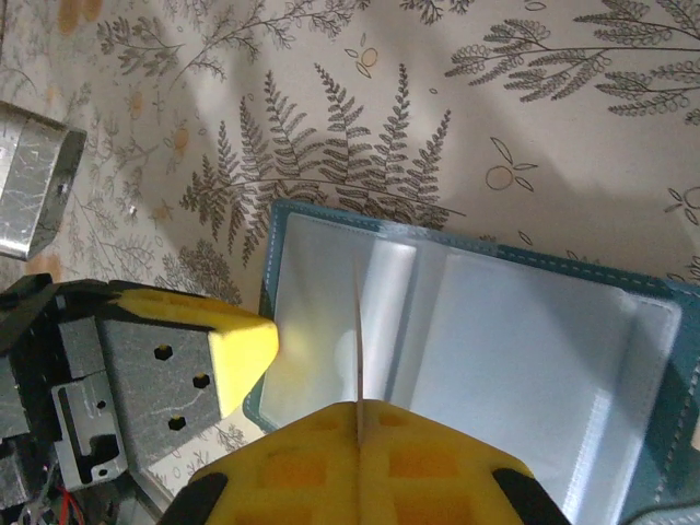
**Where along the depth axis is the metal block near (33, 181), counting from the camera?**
118 millimeters

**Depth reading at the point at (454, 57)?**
148 millimeters

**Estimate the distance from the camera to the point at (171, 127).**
244 millimeters

